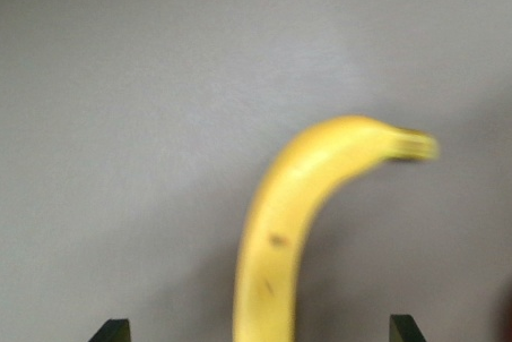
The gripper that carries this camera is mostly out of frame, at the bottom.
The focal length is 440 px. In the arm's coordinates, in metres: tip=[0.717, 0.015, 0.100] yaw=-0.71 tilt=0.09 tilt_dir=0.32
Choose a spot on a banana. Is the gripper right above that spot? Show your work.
Banana: at (340, 147)
Spot straight below the gripper: (266, 268)
Offset right in the image ≈ 0.044 m
Offset up in the image ≈ 0.068 m
Image right, in the arm's axes = (cos(yaw), sin(yaw)) = (cos(-0.71), sin(-0.71)) = (0.758, -0.652)
Image up, in the arm's axes = (-sin(yaw), cos(yaw)) = (0.652, 0.758)
Move = offset right × image right + offset up × image up = 0.044 × (0.758, -0.652) + 0.068 × (0.652, 0.758) = (0.078, 0.023) m
New position = tip + move = (0.717, 0.015) + (0.078, 0.023) = (0.795, 0.038) m
Length of the move = √(0.078² + 0.023²) = 0.081 m
Lined up (within 0.02 m)? 0.081 ≥ 0.02, so no
